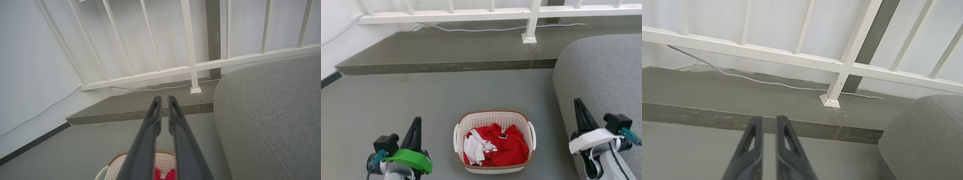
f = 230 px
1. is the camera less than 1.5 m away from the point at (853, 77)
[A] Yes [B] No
[A] Yes
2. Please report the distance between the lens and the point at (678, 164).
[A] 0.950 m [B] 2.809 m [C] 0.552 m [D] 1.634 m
[C] 0.552 m
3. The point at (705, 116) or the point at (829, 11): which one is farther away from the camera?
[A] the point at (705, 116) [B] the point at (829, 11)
[B] the point at (829, 11)
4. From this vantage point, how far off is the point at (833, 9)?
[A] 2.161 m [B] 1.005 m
[B] 1.005 m
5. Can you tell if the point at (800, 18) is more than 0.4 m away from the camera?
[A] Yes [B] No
[A] Yes
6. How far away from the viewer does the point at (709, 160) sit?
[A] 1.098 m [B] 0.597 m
[B] 0.597 m
